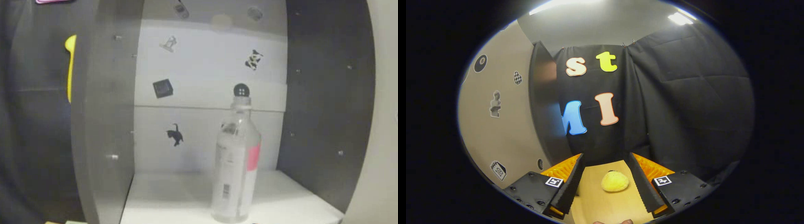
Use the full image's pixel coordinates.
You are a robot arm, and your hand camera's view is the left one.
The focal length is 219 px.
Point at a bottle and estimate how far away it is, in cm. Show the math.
Pixel: (235, 164)
Opposite edges: (216, 156), (258, 161)
Span in the image = √((258 - 216)² + (161 - 156)²) = 42 px
Actual span ≈ 6.0 cm
Distance = focal length × actual span / span in the image = 219 × 6.0 / 42 = 31.3 cm
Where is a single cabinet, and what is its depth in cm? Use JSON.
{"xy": [106, 98], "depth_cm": 23.7}
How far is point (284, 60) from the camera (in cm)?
52.7
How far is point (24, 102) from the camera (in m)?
0.552
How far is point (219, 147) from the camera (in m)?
0.309
